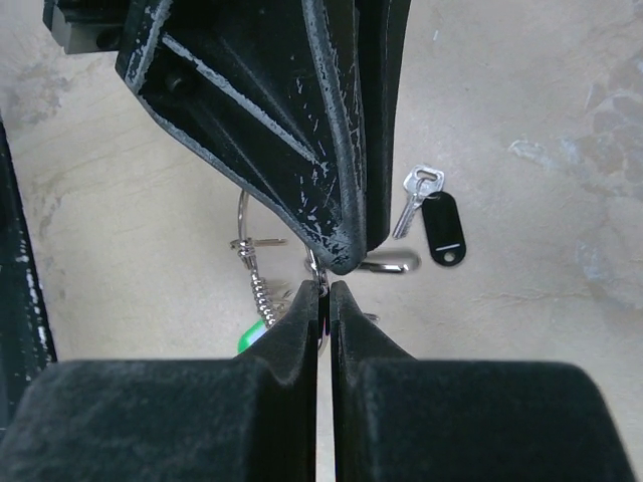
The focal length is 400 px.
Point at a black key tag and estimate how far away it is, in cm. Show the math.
Pixel: (445, 236)
Edges: (436, 193), (451, 266)
Span in pixels = sqrt((451 - 436)^2 + (266 - 193)^2) = 75 px
True span ≈ 4.8 cm
Depth = focal length * true span / span in pixels = 400 * 4.8 / 75 = 25.6 cm
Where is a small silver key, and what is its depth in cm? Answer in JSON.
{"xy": [425, 180], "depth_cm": 26.3}
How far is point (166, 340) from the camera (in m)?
0.28
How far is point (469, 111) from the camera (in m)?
0.27
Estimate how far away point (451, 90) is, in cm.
27.6
